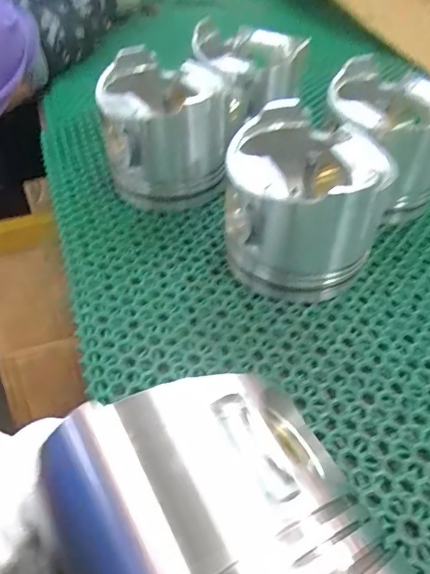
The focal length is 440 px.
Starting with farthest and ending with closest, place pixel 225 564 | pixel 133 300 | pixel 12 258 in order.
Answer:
1. pixel 12 258
2. pixel 133 300
3. pixel 225 564

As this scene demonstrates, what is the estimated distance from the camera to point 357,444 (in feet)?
0.84

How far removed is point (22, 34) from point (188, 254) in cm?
33.7

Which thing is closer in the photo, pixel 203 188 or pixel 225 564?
pixel 225 564

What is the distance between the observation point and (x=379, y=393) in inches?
10.92

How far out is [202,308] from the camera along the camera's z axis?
325mm

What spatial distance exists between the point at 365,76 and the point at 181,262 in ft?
0.75

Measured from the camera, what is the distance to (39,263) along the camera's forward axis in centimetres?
71.4

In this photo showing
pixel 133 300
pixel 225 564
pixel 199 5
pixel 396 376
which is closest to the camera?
pixel 225 564

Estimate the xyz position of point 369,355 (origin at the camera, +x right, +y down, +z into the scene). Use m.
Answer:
(0.105, 0.046, 0.297)

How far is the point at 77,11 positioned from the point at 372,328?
1.748 feet

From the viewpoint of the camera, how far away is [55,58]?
0.55m

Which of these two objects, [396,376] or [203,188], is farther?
[203,188]

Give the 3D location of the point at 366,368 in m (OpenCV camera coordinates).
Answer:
(0.100, 0.054, 0.290)

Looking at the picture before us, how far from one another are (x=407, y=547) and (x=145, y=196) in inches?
12.52

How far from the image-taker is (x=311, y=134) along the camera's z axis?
33.9 cm

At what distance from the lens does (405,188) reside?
1.221ft

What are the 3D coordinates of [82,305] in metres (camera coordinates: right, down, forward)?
(-0.098, 0.013, 0.323)

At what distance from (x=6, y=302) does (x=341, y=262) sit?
597 millimetres

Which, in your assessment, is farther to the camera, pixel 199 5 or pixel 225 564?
pixel 199 5

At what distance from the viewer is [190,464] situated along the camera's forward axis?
13.7 centimetres

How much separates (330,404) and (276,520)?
15.4 cm

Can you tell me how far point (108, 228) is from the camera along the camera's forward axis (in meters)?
0.38
